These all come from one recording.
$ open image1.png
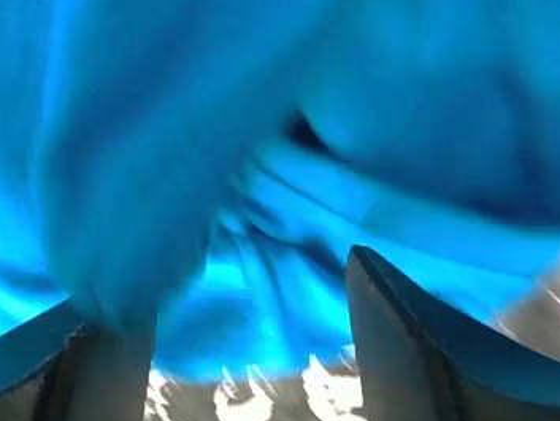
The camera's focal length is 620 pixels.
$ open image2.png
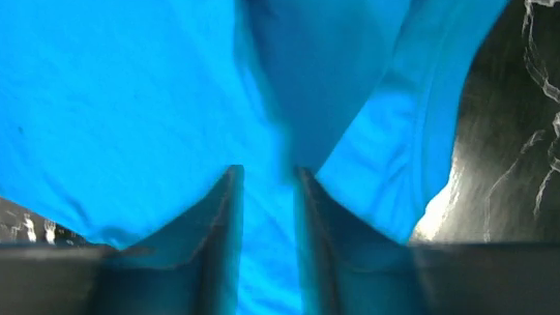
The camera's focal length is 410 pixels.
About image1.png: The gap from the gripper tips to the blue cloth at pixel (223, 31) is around 65 millimetres.
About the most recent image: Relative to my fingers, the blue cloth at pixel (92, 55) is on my left.
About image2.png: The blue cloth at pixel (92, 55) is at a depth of 325 millimetres.
